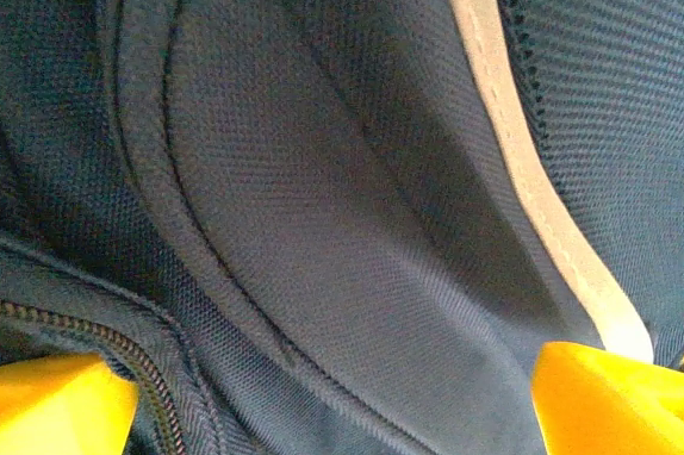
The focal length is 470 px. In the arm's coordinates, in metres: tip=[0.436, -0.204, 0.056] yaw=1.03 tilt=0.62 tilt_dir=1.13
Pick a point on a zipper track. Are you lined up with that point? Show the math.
Zipper track: at (157, 411)
Where the gripper would land, going straight down: (326, 358)
Offset right in the image ≈ -0.032 m
Offset up in the image ≈ -0.004 m
Image right, in the arm's axes = (cos(yaw), sin(yaw)) = (cos(1.03), sin(1.03)) = (0.515, 0.857)
Image up, in the arm's axes = (-sin(yaw), cos(yaw)) = (-0.857, 0.515)
Move = offset right × image right + offset up × image up = -0.032 × (0.515, 0.857) + (-0.004) × (-0.857, 0.515) = (-0.013, -0.029) m
Goal = tip + move = (0.436, -0.204) + (-0.013, -0.029) = (0.423, -0.233) m
Distance to move = √((-0.013)² + (-0.029)²) = 0.032 m
Lined up (within 0.02 m)? 0.032 ≥ 0.02, so no
